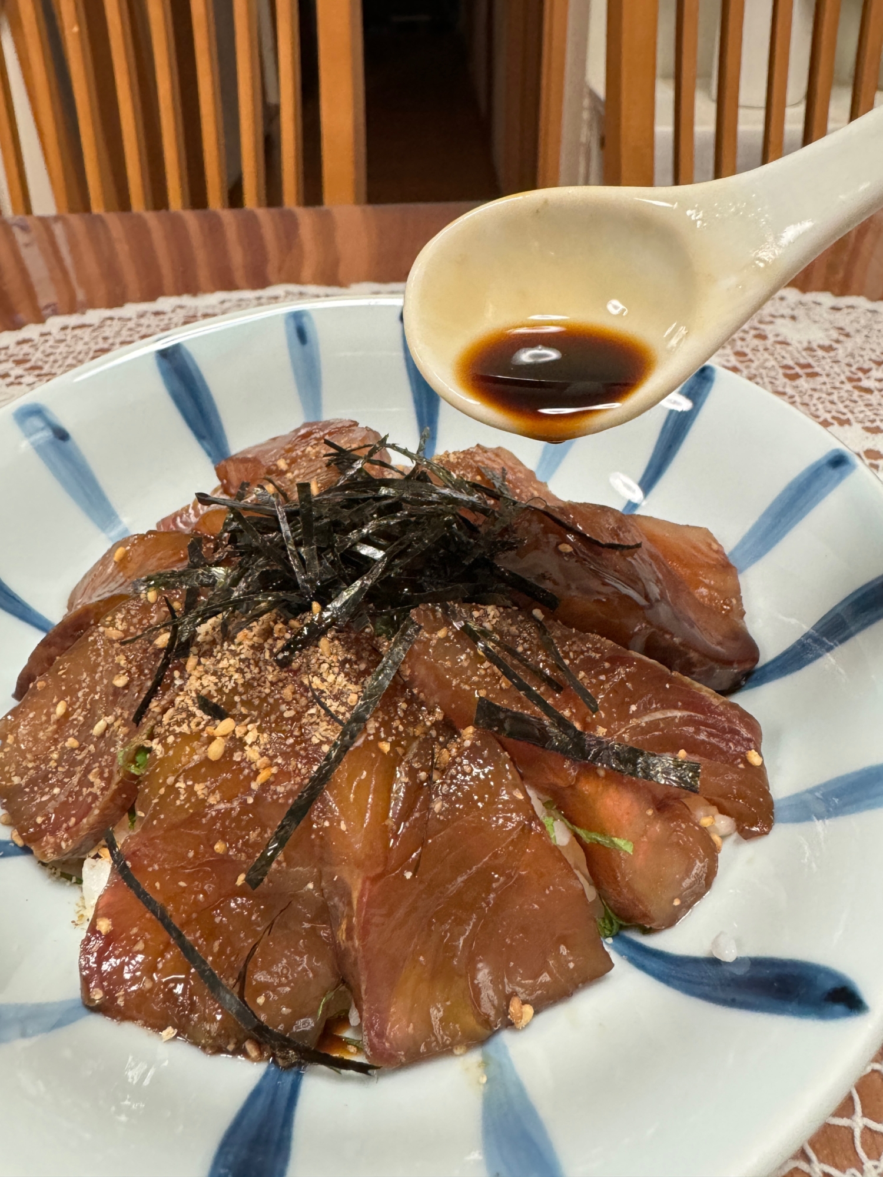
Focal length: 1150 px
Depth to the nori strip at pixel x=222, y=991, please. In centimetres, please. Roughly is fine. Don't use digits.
eighteen centimetres
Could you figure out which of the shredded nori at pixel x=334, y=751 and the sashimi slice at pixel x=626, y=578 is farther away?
the sashimi slice
